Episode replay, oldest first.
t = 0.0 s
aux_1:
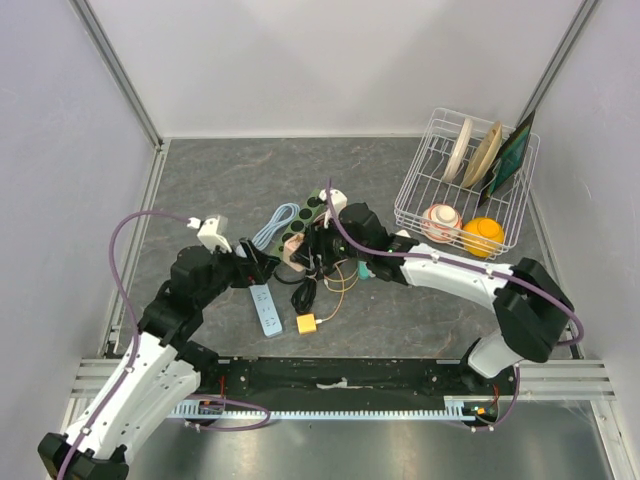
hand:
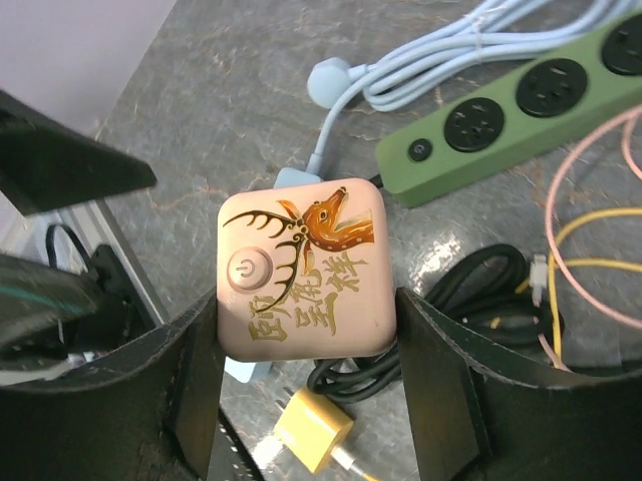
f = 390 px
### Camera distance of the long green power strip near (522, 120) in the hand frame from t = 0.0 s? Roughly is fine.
About 23 centimetres

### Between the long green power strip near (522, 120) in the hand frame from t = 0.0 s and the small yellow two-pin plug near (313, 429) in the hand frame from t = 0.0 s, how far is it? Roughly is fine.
About 24 centimetres

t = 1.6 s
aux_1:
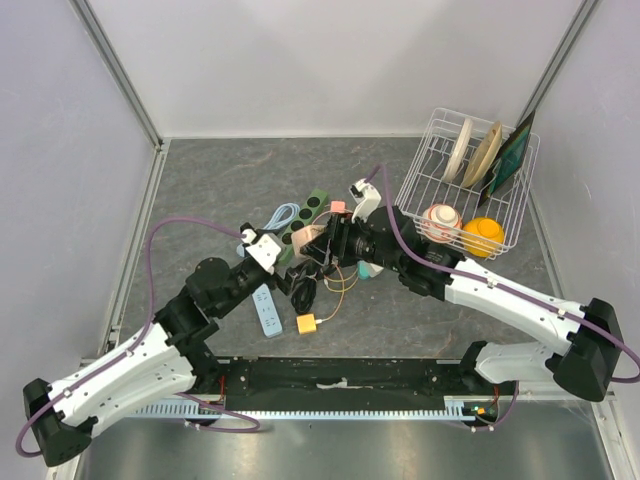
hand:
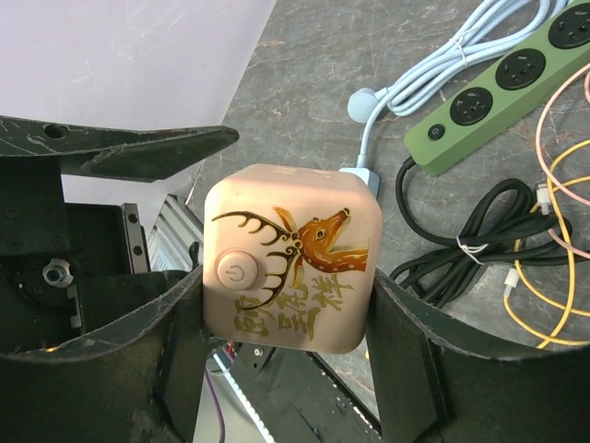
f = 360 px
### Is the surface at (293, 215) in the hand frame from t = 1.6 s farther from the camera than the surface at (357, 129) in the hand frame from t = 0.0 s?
No

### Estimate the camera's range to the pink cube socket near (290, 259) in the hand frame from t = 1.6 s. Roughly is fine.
About 11 centimetres

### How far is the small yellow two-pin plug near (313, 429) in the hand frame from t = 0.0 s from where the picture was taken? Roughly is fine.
About 27 centimetres

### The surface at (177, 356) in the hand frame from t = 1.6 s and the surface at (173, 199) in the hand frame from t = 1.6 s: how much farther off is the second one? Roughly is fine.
About 61 centimetres

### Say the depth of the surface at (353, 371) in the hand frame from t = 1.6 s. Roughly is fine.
About 39 centimetres

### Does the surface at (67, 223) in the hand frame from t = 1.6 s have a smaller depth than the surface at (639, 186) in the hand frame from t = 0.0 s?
Yes

